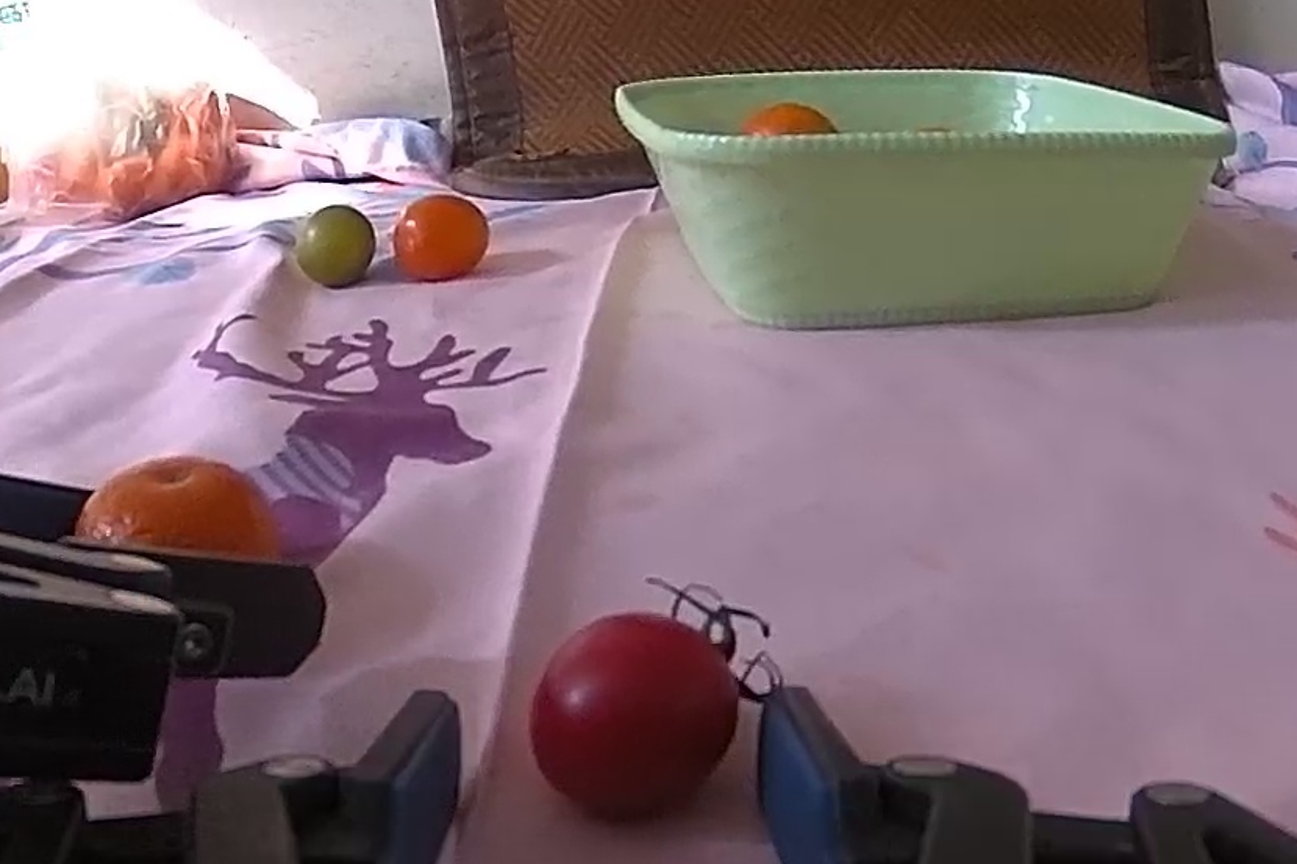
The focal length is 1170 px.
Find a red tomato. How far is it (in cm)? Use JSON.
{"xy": [635, 716], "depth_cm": 14.6}
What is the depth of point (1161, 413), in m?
0.24
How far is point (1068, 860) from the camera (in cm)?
8.5
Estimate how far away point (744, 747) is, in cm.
16.2
